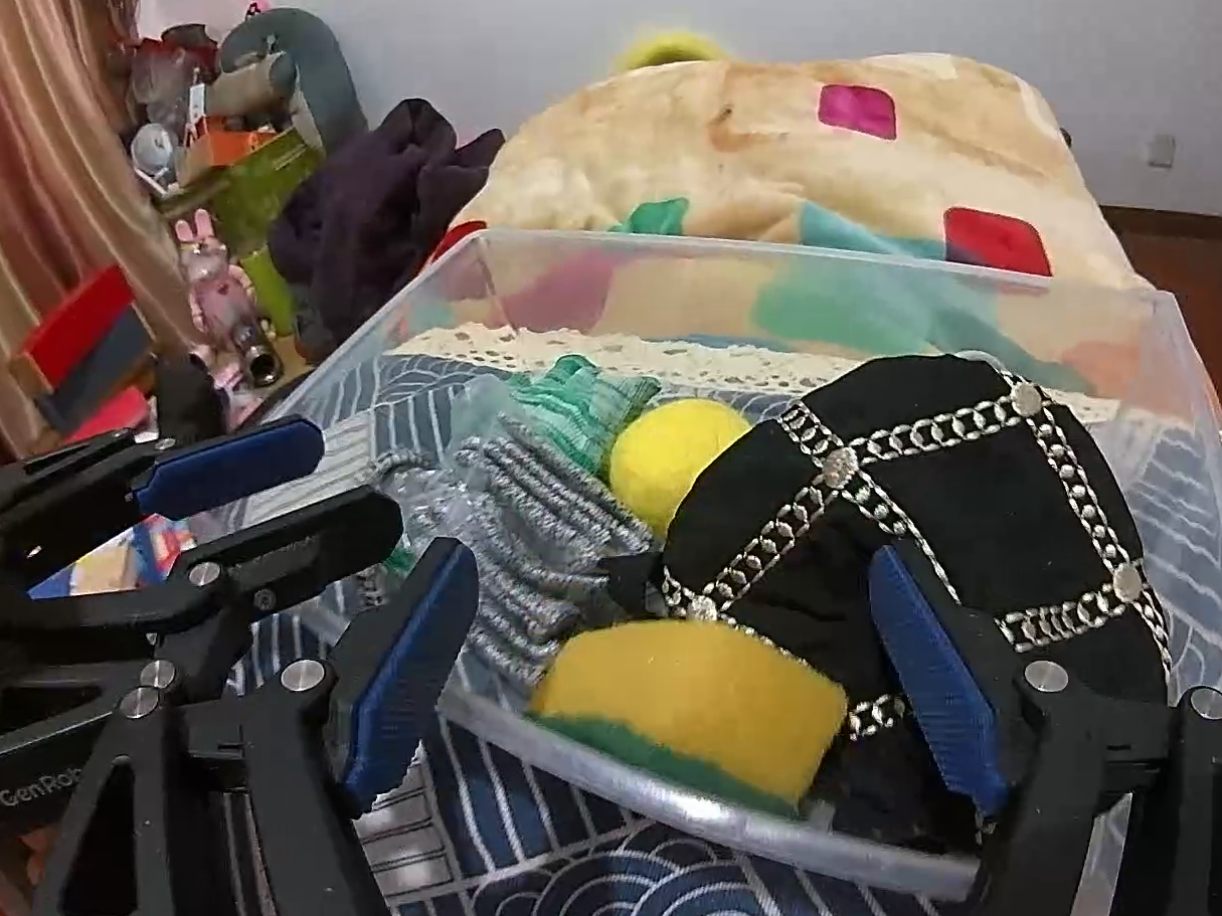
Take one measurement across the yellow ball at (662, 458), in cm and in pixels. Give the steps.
True size: about 4.2 cm
Edges: (626, 505), (709, 400)
Apparent size = sqrt((709 - 626)^2 + (505 - 400)^2) = 134 px
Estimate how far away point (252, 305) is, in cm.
91.1
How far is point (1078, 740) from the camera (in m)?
0.056
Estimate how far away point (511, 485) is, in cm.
16.7
